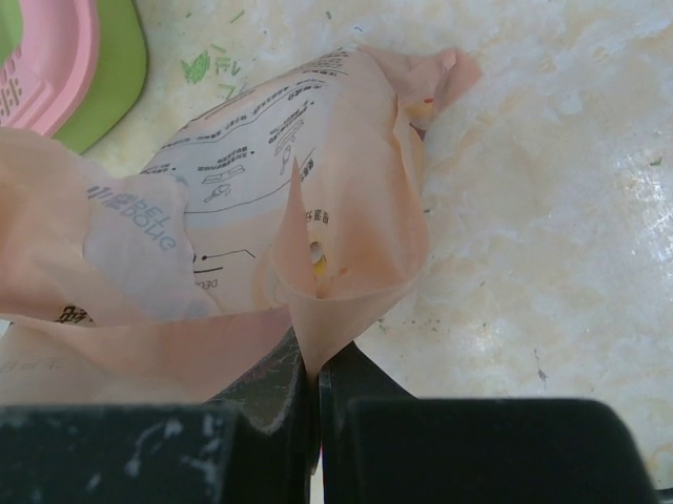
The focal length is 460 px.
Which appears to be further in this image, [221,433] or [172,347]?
[172,347]

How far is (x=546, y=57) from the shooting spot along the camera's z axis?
279 mm

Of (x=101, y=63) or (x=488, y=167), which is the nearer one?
(x=488, y=167)

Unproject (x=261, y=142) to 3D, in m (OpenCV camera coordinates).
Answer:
(-0.034, -0.049, 0.203)

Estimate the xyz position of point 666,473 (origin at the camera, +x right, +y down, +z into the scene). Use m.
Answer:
(0.202, 0.136, 0.276)

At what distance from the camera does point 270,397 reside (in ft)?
0.26

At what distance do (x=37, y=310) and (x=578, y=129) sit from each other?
299 mm

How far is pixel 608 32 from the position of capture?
0.27 metres

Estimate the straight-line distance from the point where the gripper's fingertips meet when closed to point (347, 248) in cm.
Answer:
2.4

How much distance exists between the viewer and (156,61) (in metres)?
0.40

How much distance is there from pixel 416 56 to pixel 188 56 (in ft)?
0.65

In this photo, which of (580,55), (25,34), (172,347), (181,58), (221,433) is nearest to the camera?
(221,433)

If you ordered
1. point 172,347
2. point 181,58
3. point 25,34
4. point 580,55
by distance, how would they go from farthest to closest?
1. point 181,58
2. point 25,34
3. point 580,55
4. point 172,347

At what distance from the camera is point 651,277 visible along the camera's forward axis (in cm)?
26.9

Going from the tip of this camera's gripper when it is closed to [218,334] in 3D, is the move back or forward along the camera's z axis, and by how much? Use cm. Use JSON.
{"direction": "forward", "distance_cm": 1.9}

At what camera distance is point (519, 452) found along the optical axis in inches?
1.24

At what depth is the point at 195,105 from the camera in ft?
1.28

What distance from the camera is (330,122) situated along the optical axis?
18.2cm

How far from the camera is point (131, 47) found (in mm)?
378

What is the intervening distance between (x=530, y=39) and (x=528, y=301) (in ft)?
0.54

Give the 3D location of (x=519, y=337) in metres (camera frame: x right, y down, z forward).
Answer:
(0.122, 0.057, 0.302)

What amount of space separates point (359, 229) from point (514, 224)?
0.599ft

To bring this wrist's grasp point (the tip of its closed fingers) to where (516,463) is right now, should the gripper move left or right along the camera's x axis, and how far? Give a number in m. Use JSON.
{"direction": "right", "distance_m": 0.017}

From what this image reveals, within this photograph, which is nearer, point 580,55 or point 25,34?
point 580,55

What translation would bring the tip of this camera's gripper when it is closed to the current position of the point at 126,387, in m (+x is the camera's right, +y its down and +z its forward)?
(-0.069, 0.026, 0.009)

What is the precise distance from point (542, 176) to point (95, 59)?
0.32 m

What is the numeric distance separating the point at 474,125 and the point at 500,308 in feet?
0.40
